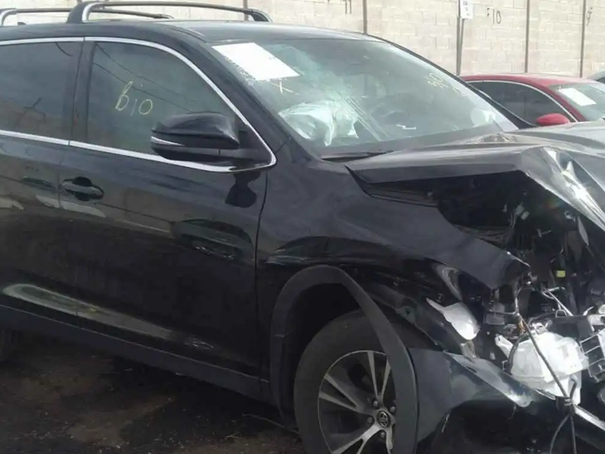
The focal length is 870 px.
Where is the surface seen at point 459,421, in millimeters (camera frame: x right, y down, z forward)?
(506, 630, 2741)

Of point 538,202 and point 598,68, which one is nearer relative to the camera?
point 538,202

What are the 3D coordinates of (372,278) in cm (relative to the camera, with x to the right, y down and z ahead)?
(25, 19, 315)

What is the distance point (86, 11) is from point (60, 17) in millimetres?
8726

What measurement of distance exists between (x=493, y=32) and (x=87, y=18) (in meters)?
16.3

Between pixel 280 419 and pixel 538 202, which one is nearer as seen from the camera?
pixel 538 202

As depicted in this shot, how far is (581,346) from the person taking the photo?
299cm

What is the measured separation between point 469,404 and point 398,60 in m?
2.37

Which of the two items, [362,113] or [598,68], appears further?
[598,68]

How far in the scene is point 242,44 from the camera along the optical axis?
4045 mm

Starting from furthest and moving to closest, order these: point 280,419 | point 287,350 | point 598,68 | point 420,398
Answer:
point 598,68 > point 280,419 > point 287,350 > point 420,398

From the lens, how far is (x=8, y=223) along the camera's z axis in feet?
15.3

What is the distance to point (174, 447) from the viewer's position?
4.17 meters

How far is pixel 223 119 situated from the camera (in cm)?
351

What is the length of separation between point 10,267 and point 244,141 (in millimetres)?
1823

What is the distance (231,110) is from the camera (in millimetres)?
3721

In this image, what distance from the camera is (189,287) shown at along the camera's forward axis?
150 inches

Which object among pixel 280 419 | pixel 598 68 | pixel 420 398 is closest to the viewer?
pixel 420 398

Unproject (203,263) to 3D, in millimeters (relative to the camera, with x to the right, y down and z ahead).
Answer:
(-416, 159, 3731)

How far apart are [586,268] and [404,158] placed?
80cm

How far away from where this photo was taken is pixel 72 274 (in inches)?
172

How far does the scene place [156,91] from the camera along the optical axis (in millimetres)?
4071

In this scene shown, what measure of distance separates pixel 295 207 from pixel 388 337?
71cm
